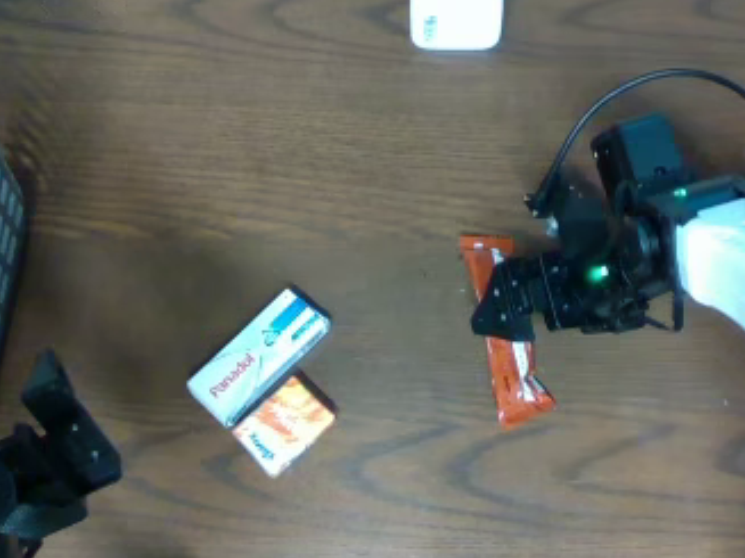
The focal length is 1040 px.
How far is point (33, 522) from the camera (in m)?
0.52
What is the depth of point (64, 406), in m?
0.52
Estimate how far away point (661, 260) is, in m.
0.69
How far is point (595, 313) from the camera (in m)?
0.82
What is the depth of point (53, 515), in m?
0.52
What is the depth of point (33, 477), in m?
0.51
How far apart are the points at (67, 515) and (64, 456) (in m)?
0.03
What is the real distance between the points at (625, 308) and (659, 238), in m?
0.13
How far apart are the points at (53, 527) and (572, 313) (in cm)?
43.5
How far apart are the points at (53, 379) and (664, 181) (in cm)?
44.0
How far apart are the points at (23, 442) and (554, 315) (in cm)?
43.4
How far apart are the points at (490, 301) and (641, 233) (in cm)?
20.2
